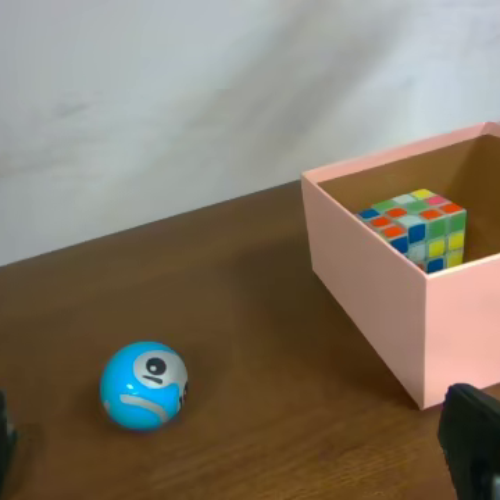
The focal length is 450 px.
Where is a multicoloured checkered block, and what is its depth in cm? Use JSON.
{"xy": [418, 221], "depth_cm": 36.7}
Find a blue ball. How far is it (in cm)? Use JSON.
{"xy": [143, 384], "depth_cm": 28.4}
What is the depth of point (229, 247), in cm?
51.7
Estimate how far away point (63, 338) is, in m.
0.43
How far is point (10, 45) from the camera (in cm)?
49.3
